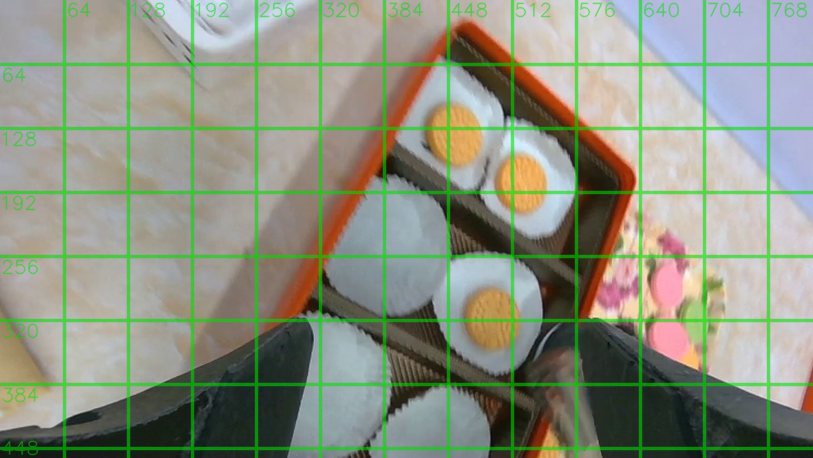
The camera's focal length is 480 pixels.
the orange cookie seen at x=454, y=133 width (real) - 4.7 centimetres
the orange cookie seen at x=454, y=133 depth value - 36.8 centimetres
